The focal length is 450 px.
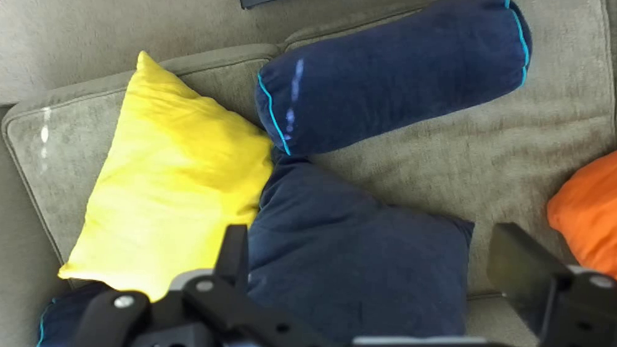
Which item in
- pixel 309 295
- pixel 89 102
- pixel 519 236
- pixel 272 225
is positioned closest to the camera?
pixel 519 236

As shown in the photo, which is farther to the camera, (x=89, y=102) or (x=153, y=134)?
(x=89, y=102)

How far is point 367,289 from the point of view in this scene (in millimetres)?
659

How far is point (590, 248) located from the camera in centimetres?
77.0

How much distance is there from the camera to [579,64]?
2.668ft

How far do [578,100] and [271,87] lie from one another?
0.55 metres

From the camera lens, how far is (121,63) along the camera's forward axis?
128.6 cm

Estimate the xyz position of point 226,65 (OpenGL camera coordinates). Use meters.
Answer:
(-0.154, 0.203, -0.845)

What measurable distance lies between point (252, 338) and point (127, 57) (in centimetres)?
134.6

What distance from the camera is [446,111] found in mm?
735

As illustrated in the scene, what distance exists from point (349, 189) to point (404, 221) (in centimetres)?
10.4

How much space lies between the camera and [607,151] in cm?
84.1

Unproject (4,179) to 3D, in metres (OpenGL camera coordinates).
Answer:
(-0.598, -0.011, -0.860)

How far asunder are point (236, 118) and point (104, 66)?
0.71m

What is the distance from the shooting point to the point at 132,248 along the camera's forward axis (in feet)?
2.46

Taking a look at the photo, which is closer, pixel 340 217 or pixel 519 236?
pixel 519 236

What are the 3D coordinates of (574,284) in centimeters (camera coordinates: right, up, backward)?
(7.1, -3.0, -12.4)

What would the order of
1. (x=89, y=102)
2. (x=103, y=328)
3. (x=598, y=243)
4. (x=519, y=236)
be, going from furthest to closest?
(x=89, y=102), (x=598, y=243), (x=519, y=236), (x=103, y=328)

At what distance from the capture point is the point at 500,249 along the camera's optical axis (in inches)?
6.21

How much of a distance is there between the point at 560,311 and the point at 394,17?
2.558 ft

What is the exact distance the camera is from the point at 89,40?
1270mm

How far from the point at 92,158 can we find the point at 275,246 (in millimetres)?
433

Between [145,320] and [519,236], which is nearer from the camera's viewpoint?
[145,320]
